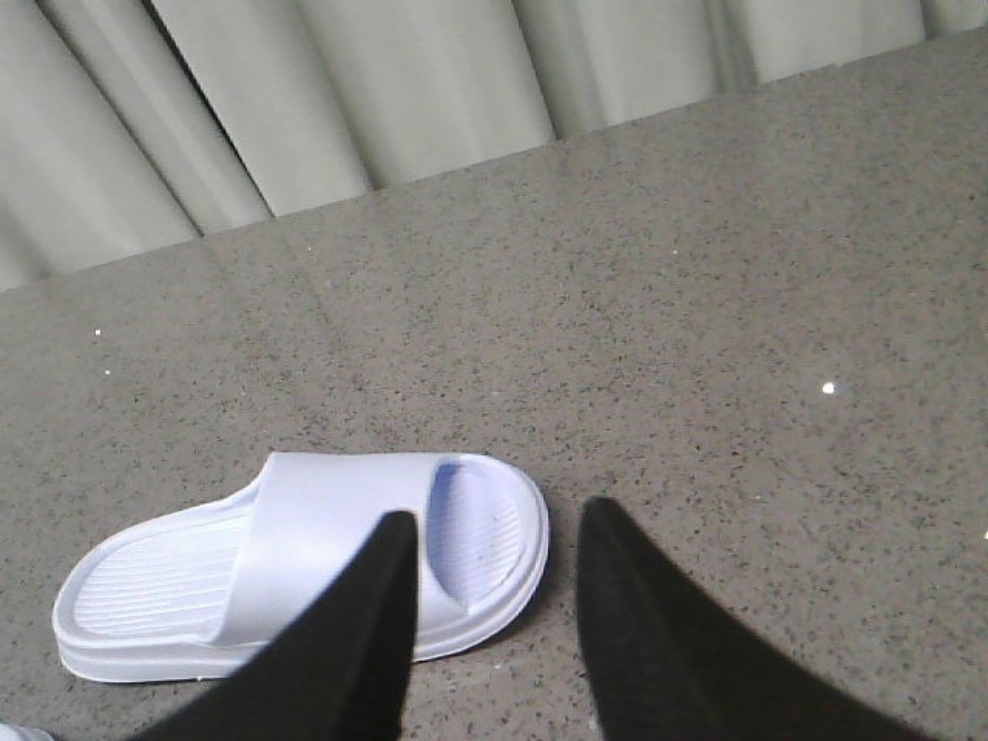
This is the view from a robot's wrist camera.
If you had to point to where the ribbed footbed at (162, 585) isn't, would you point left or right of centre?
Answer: right
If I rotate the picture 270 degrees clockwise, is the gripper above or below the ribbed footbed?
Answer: above
